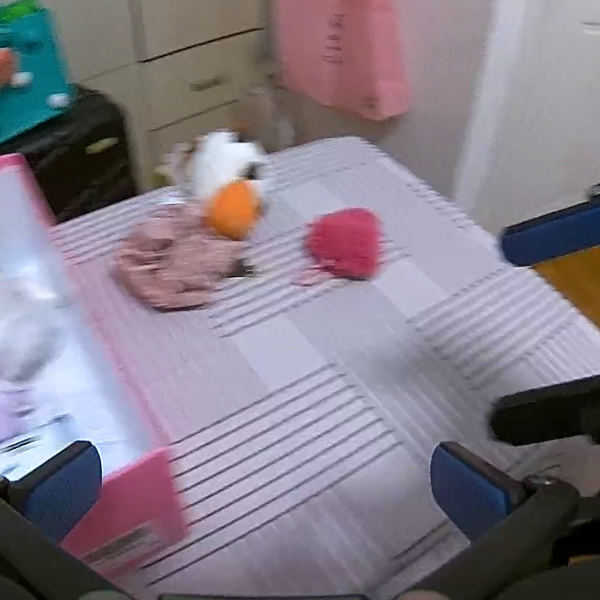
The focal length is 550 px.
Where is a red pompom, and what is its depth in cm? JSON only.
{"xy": [346, 240], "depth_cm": 42.1}
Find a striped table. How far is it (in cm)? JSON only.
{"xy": [328, 396], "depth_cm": 36.2}
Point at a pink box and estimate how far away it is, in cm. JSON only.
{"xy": [139, 527], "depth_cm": 24.5}
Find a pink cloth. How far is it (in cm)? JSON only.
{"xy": [175, 265], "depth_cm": 39.8}
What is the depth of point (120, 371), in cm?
24.2
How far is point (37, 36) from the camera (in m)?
0.76
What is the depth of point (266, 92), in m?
1.28
